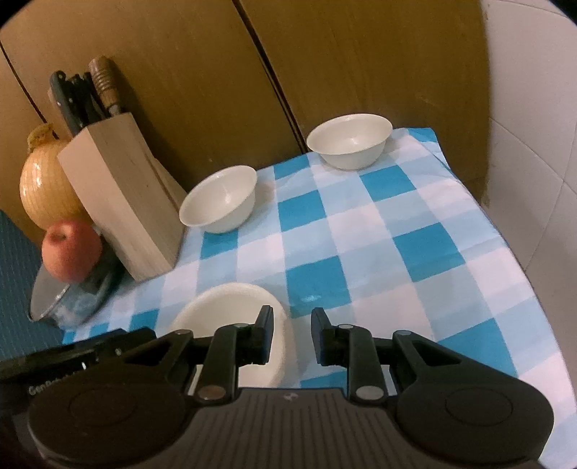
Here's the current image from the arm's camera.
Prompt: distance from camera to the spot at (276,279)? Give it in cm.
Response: 27.1

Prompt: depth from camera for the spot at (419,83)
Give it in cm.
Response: 32.5

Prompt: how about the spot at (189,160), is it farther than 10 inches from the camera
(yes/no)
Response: Yes

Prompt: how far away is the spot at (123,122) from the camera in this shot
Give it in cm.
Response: 29.0

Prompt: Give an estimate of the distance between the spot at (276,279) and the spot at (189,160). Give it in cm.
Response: 27.0

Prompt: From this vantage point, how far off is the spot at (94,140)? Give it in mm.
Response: 232

